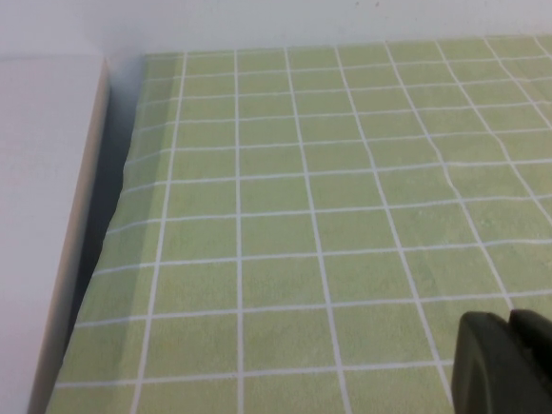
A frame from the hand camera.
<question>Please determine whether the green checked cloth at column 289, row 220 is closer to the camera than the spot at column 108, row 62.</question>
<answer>yes</answer>
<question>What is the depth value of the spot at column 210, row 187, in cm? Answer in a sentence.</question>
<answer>Along the camera's viewing axis, the spot at column 210, row 187 is 40 cm out.</answer>
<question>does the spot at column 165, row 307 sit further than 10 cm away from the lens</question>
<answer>yes</answer>
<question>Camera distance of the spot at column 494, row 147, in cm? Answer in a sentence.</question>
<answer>The distance between the camera and the spot at column 494, row 147 comes out to 43 cm.</answer>
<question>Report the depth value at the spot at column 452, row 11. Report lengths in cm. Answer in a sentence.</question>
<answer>From the viewpoint of this photo, the spot at column 452, row 11 is 57 cm away.</answer>
